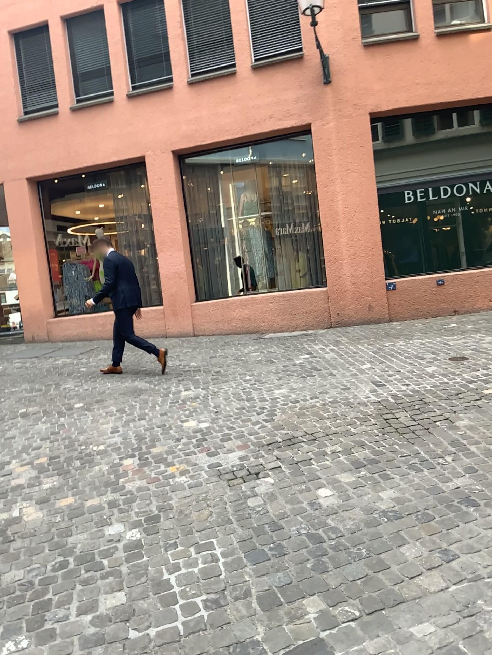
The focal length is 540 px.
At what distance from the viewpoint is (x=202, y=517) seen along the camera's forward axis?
2.95 m

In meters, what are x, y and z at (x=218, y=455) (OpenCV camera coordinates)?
(-0.19, 0.95, 3.79)

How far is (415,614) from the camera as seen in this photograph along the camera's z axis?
6.76 ft

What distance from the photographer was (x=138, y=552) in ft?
8.73

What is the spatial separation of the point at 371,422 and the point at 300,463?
86 centimetres

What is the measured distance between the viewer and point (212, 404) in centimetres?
496

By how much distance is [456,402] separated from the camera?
4.36m

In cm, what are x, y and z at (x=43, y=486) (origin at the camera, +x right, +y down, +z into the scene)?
(-133, 110, 358)

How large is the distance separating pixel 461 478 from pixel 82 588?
6.76ft

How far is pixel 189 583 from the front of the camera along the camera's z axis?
2381 mm

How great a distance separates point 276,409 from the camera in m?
4.66

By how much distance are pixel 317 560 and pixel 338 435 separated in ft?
5.02

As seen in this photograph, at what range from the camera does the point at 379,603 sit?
2141 mm

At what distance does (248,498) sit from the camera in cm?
310

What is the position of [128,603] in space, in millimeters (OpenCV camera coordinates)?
(-493, 1199, 2287)

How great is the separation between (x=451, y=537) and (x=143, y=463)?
2.09m

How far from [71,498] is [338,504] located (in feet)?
5.34
